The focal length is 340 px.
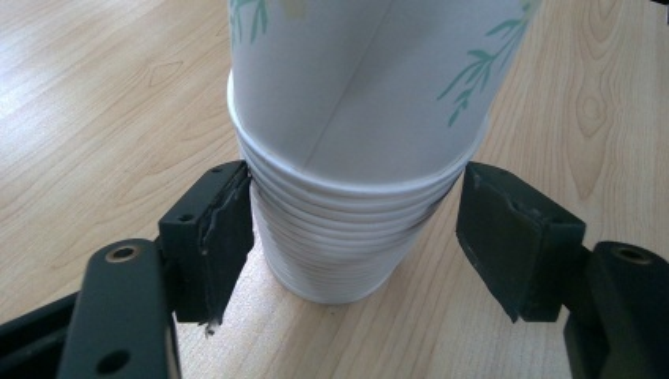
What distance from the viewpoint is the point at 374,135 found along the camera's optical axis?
6.4 centimetres

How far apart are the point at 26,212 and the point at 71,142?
47 mm

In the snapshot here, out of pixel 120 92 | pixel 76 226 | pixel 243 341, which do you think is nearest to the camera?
pixel 243 341

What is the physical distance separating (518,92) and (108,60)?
0.300 m

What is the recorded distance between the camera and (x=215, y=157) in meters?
0.204

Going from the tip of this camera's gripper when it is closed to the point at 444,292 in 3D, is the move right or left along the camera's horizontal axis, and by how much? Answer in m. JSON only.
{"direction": "right", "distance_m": 0.045}

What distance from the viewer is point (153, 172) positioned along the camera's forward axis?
19.5 centimetres

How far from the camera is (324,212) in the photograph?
8.2 cm

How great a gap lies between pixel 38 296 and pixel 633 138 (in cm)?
36.8

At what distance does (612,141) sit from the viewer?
23.8 cm

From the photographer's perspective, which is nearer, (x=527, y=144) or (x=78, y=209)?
(x=78, y=209)

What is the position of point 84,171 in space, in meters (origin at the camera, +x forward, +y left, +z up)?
(0.191, 0.141, 0.010)

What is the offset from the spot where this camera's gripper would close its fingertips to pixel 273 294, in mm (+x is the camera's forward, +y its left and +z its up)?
(51, 39, -43)

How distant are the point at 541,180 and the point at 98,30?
0.331m

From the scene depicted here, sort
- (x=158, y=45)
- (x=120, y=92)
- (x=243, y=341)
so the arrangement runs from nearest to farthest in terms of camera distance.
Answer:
(x=243, y=341)
(x=120, y=92)
(x=158, y=45)

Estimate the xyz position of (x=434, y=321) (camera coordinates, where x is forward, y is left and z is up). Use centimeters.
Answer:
(16.4, -4.8, -6.3)

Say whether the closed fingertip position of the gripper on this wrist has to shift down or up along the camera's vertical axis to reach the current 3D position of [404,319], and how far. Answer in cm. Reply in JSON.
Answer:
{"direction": "down", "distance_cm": 5.5}

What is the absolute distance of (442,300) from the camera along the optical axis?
0.170 metres

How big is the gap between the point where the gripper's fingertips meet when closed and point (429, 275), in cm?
8.2

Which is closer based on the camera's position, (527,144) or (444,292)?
(444,292)

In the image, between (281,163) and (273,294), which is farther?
(273,294)

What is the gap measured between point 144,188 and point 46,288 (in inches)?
2.46

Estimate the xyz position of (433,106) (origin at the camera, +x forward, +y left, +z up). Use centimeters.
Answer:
(6.0, -1.7, 1.5)

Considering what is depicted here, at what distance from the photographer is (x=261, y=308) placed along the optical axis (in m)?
0.161

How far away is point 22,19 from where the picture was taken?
0.837 feet

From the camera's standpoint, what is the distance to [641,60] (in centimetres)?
29.2
